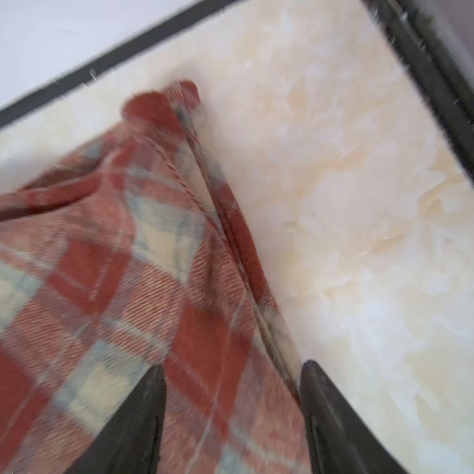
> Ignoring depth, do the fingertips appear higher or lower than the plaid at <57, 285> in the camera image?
lower
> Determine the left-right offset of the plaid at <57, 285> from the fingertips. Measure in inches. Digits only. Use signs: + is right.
-4.1
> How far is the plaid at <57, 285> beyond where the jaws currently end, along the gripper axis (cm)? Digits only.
6.7
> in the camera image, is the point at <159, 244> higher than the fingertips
yes
